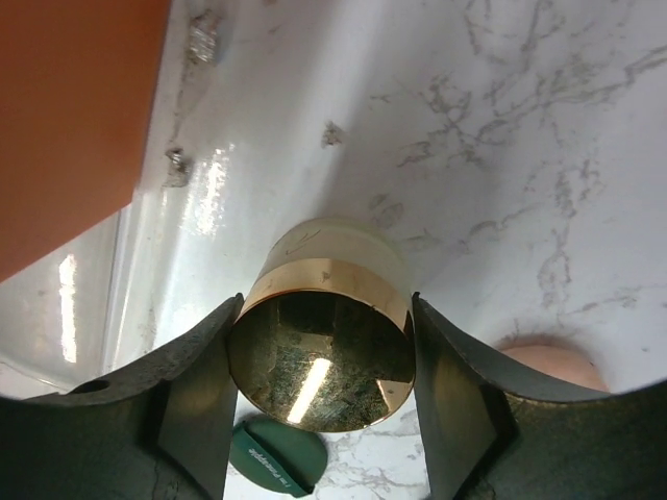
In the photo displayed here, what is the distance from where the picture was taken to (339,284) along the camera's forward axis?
0.367 feet

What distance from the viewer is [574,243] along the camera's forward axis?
0.459ft

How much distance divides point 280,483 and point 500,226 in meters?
0.163

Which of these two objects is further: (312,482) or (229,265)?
(312,482)

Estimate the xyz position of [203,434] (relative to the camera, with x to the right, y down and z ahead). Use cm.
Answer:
(-3.1, 4.4, 9.7)

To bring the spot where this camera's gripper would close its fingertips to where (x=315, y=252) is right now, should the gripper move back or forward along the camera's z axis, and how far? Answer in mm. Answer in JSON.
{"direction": "back", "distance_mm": 24}

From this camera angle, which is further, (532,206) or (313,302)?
(532,206)

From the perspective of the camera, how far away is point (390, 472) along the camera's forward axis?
0.204 m

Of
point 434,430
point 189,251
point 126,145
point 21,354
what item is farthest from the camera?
point 21,354

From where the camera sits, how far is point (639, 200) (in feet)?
0.429

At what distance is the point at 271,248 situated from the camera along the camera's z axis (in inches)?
6.14

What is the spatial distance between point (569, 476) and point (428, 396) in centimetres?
6.2

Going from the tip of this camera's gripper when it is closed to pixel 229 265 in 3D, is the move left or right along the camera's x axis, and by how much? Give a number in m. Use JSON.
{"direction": "left", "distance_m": 0.039}

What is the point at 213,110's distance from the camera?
136mm

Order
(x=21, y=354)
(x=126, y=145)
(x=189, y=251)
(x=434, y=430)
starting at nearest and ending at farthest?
(x=434, y=430)
(x=126, y=145)
(x=189, y=251)
(x=21, y=354)

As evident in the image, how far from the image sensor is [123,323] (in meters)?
0.183

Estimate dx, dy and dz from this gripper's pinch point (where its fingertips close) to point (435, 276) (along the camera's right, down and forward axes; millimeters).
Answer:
(40, -11, 3)

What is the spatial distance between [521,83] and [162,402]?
0.126 m

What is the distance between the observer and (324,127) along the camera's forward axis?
5.26 inches

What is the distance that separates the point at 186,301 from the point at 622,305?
0.559 feet

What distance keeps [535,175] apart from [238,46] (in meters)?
0.103

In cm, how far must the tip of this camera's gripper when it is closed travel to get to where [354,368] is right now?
3.5

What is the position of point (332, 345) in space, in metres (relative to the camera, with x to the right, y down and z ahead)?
(0.000, 0.026, 0.115)

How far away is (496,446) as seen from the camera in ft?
0.223

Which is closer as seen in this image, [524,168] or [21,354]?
[524,168]

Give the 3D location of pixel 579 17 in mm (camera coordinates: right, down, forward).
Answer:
(69, -65, 112)

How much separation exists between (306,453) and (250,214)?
4.82 inches
